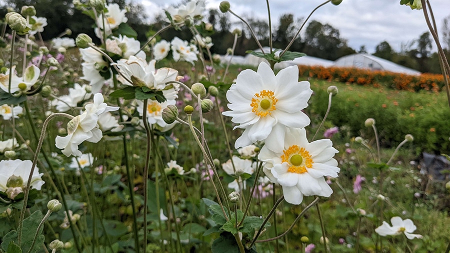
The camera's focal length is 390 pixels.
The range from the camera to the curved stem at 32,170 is 29.4 centimeters.
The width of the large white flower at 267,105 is 7.2 centimeters.
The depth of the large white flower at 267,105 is 31.0 centimeters.
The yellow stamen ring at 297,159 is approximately 2.5 centimeters in width.
